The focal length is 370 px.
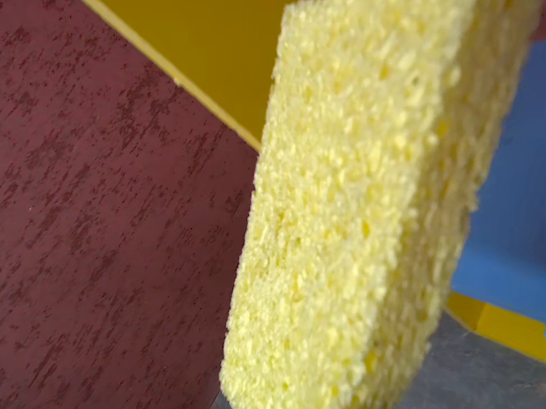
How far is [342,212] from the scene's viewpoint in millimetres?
80

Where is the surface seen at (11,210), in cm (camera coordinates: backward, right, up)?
(-48.4, -30.0, -0.9)

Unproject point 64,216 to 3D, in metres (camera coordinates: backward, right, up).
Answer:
(-0.509, -0.256, -0.016)

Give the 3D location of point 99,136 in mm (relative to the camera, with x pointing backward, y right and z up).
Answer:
(-515, -215, 79)

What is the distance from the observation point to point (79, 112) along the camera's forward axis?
1.644 ft

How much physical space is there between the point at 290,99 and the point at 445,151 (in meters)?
0.06

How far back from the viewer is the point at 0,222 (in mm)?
480

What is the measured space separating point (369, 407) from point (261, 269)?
0.06 metres

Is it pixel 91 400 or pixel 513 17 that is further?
pixel 91 400

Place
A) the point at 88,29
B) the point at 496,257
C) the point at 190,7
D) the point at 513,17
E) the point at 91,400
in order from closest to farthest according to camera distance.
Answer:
the point at 513,17
the point at 190,7
the point at 496,257
the point at 88,29
the point at 91,400

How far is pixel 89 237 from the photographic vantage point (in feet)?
1.72

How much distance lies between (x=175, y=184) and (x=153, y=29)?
42.0cm

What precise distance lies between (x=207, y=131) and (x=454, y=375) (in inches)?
17.45

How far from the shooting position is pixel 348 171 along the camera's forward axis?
8.0 centimetres

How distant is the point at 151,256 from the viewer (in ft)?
1.86

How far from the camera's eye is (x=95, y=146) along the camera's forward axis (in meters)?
0.51

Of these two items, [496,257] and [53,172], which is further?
[53,172]

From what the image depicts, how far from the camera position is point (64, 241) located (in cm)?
51.3

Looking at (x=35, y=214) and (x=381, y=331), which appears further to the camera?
(x=35, y=214)

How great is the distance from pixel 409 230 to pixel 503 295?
0.614 feet

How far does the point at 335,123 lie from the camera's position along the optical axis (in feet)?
0.29

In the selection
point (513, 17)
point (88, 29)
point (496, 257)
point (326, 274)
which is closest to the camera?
point (513, 17)

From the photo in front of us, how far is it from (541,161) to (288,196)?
0.699 feet
